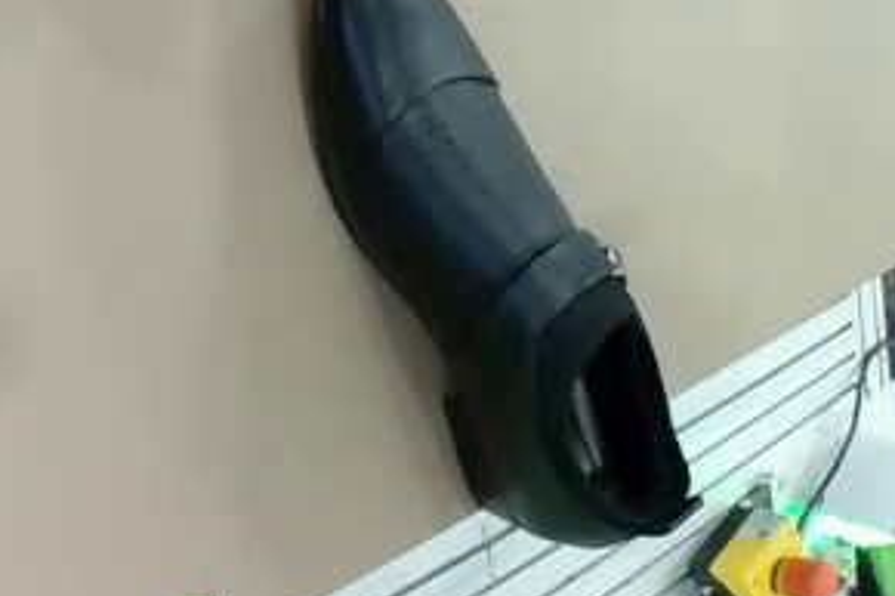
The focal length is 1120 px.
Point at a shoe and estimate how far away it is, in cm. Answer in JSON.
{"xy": [563, 430], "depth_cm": 43.2}
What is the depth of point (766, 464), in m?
0.933
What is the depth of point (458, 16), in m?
0.488
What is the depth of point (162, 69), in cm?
39.0
